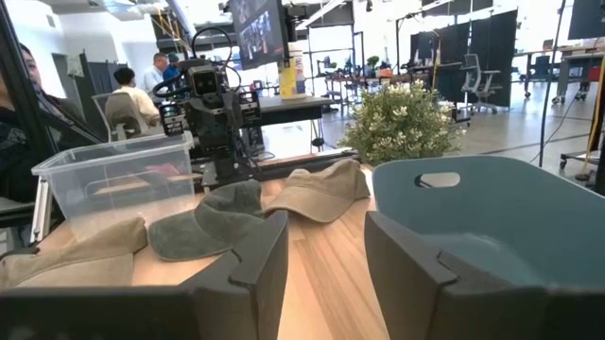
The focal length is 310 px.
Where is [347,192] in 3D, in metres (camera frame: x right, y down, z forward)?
(0.089, 0.038, 0.584)

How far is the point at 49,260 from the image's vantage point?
0.47 meters

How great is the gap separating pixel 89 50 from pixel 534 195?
18.447ft

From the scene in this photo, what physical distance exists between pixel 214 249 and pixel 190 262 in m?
0.04

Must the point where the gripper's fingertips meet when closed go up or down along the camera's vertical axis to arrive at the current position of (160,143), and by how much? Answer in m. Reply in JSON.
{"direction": "up", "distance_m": 0.082}

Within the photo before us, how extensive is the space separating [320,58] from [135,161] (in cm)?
489.0

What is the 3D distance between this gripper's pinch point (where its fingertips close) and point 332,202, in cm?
45.4

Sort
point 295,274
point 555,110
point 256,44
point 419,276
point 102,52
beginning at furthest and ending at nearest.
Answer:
point 102,52 > point 555,110 > point 256,44 > point 295,274 > point 419,276

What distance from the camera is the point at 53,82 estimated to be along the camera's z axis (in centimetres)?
420.8

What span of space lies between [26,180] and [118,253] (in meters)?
0.45

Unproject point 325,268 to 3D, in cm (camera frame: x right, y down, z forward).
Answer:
(3.4, 12.9, 40.9)

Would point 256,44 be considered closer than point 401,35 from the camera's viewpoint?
Yes

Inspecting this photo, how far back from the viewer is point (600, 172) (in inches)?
70.37

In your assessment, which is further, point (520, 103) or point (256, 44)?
point (520, 103)

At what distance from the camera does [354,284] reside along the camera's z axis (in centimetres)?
37.4

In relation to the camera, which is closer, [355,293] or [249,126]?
[355,293]

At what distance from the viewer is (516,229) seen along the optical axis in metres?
0.38

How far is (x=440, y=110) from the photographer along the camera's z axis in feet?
1.58

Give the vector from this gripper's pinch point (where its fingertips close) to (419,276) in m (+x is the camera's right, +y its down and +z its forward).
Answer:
(0.016, 0.005, -0.042)

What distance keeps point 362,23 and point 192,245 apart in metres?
5.14

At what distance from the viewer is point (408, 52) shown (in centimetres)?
467.6

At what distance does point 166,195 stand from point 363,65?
15.401 ft

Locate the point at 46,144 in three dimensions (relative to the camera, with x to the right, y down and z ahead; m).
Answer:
(-0.532, -0.057, 0.635)

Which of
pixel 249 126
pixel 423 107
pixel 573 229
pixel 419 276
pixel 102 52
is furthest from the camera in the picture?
pixel 102 52

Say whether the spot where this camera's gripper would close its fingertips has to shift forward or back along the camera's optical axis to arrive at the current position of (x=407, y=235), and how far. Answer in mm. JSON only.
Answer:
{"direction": "back", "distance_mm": 25}

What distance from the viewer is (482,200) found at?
16.11 inches

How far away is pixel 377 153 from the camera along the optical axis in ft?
1.55
